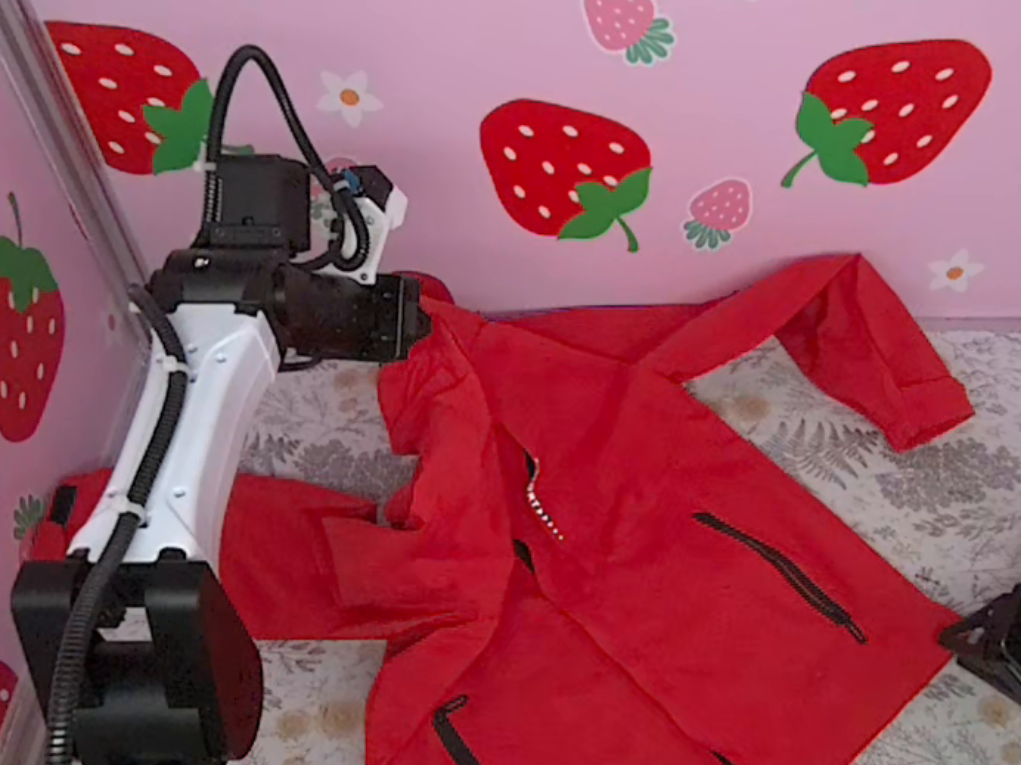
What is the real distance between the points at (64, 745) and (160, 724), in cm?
10.9
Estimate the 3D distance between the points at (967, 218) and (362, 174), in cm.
67.1
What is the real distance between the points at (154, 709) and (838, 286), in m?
0.816
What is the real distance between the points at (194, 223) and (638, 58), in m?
0.512
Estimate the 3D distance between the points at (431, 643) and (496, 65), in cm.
54.5
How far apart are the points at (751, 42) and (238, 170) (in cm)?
51.8
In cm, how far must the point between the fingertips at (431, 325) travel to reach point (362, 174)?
14.3
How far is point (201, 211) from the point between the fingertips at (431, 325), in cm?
23.2
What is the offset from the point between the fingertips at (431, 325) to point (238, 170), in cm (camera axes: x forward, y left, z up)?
-19.9, 9.4, 8.3
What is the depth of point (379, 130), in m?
1.066
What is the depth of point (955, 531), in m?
1.063
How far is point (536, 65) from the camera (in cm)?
103.2
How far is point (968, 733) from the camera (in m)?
0.926
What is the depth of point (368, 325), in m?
0.801
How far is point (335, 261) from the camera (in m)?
0.793
